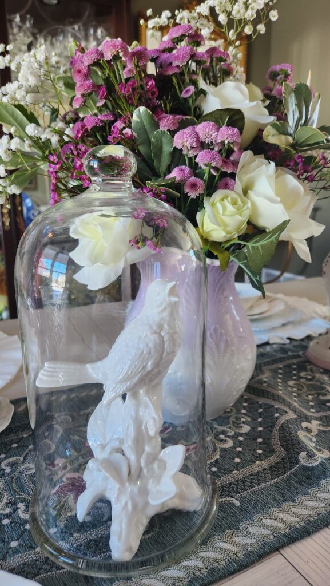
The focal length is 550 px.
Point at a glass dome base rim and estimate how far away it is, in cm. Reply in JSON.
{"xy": [134, 566], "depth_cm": 34.1}
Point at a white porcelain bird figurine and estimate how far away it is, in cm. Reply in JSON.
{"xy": [133, 424], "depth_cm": 37.6}
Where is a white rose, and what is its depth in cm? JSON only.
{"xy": [277, 200], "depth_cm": 41.1}
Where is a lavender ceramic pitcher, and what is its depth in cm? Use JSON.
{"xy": [218, 338], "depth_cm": 48.4}
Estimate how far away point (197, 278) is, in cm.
43.7
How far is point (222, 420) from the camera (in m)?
0.497
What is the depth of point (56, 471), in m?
0.422
